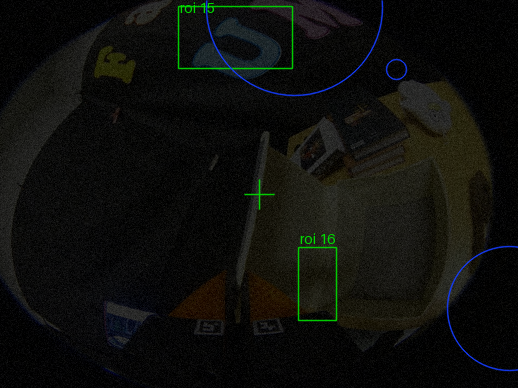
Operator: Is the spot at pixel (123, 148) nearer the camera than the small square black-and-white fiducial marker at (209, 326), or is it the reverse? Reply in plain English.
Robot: Of the spot at pixel (123, 148) and the small square black-and-white fiducial marker at (209, 326), the camera is closer to the small square black-and-white fiducial marker at (209, 326).
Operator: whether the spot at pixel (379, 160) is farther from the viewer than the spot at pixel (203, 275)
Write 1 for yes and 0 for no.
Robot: 0
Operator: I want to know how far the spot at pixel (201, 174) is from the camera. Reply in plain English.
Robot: Along the camera's viewing axis, the spot at pixel (201, 174) is 92.3 cm out.
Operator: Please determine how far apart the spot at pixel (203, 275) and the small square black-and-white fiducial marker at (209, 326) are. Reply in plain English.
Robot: Between the spot at pixel (203, 275) and the small square black-and-white fiducial marker at (209, 326), the distance is 91.9 cm.
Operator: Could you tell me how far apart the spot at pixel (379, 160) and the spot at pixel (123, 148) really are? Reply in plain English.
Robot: The segment joining the spot at pixel (379, 160) and the spot at pixel (123, 148) has a length of 105.6 cm.
